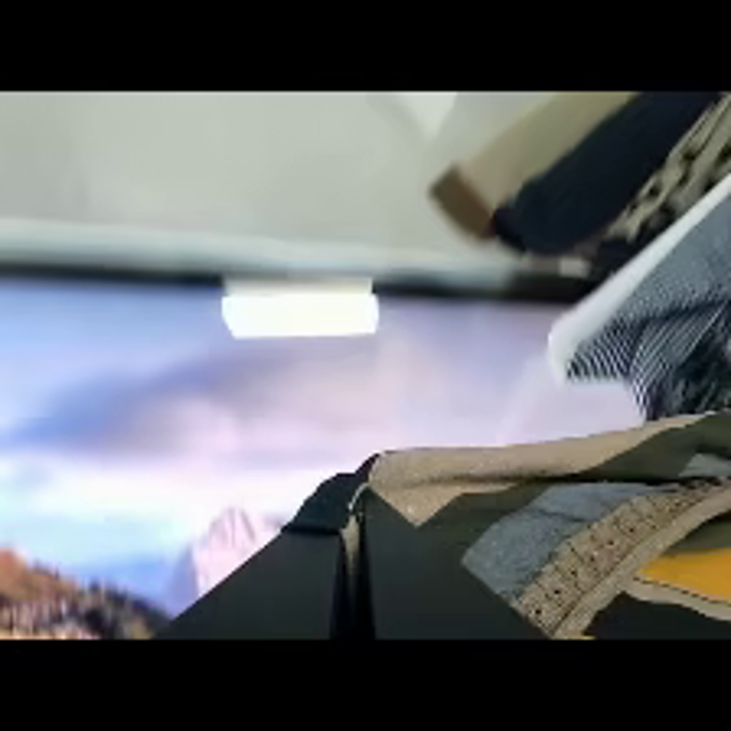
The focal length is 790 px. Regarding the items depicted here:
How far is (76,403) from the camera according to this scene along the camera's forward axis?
32.20 inches

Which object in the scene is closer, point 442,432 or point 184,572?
point 184,572

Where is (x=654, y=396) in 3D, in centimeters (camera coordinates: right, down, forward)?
(42.5, 2.4, 106.3)

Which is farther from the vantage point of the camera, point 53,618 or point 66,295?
point 66,295

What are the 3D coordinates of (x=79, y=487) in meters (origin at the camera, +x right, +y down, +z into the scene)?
(-0.247, 0.104, 0.743)

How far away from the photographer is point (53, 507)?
2.356ft

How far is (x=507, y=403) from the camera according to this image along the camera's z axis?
108.1 cm

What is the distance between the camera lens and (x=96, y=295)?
95.2cm

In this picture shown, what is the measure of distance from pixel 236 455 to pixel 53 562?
0.226 m

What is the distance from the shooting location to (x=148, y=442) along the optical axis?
0.814 meters

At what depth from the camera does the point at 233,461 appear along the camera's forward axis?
836mm

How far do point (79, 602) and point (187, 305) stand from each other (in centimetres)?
43.9

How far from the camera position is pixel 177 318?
973 millimetres

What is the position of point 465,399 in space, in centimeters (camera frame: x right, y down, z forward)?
(16.7, 2.8, 105.3)

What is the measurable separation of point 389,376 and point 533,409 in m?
0.216

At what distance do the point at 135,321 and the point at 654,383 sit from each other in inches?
26.86

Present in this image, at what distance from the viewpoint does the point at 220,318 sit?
1.001 m

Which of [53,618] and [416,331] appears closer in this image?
[53,618]

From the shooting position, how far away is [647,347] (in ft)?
3.363

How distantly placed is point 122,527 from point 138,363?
22.6 centimetres

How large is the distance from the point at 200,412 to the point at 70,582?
0.828ft
